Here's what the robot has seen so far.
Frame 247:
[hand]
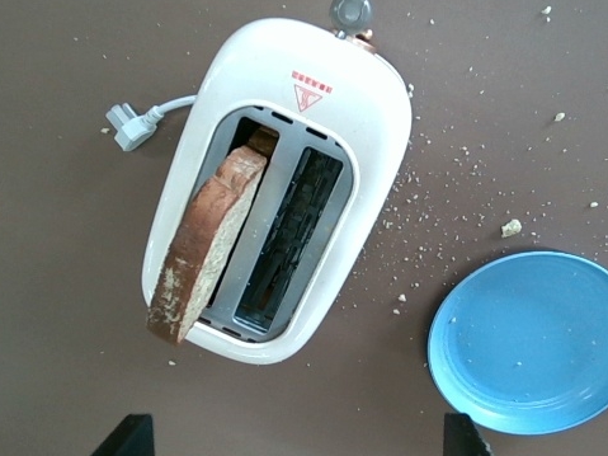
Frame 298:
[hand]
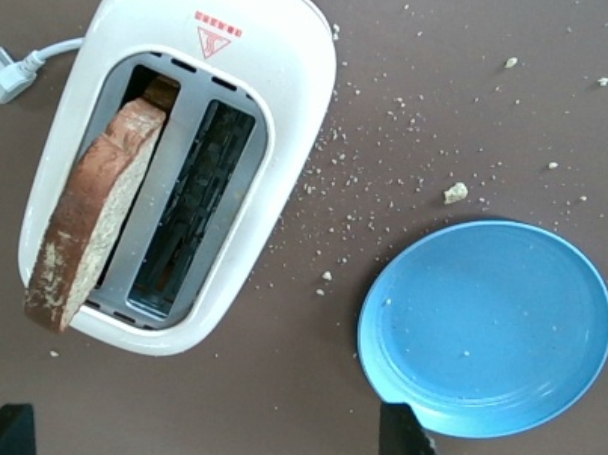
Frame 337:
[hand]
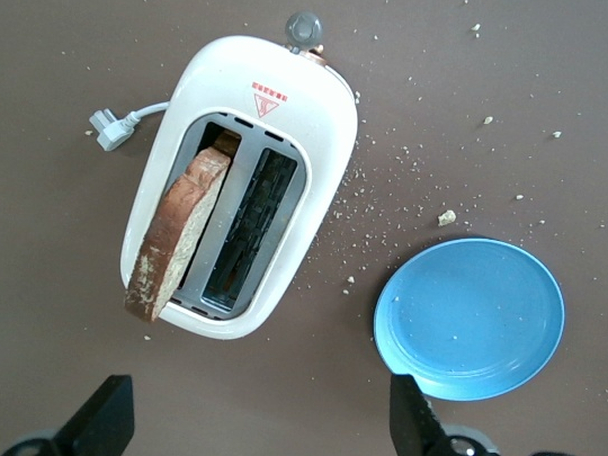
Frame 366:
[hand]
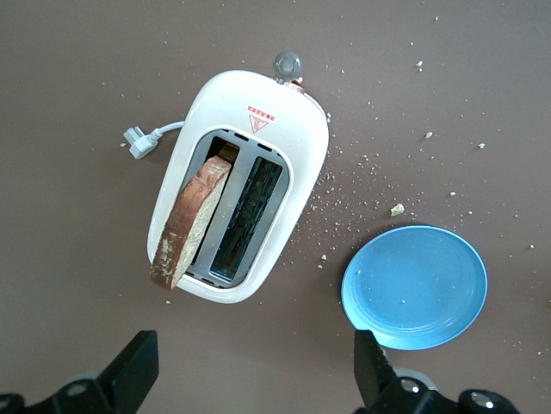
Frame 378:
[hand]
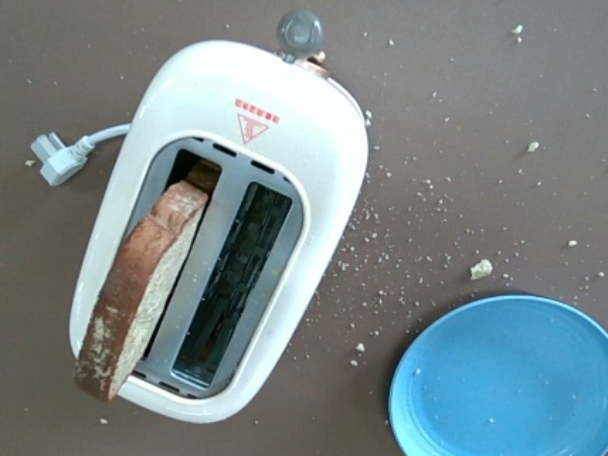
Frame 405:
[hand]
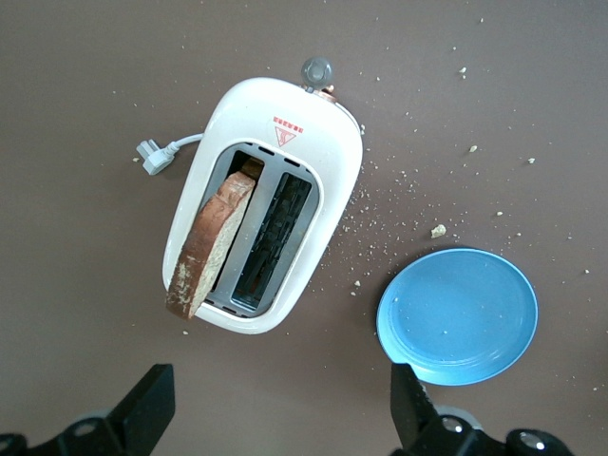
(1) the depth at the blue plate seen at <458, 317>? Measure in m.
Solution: ~0.483 m
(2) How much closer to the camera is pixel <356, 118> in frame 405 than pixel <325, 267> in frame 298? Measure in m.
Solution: 0.068 m
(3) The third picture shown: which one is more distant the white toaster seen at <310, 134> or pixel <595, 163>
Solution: Pixel <595, 163>
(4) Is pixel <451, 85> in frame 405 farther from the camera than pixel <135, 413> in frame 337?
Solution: No
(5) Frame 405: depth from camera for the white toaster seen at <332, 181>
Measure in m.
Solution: ~0.288 m
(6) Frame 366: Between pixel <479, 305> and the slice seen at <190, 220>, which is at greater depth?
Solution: Pixel <479, 305>
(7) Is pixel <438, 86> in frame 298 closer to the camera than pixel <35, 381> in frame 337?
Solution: Yes
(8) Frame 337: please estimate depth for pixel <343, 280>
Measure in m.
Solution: ~0.492 m
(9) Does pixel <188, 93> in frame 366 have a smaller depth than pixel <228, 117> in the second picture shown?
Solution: No
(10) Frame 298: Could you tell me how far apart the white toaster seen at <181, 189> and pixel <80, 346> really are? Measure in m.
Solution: ~0.285 m
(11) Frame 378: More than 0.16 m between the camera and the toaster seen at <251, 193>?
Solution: Yes
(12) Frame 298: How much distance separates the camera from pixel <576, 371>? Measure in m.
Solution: ~0.507 m
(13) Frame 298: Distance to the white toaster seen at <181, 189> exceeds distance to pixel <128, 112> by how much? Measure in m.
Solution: ~0.041 m
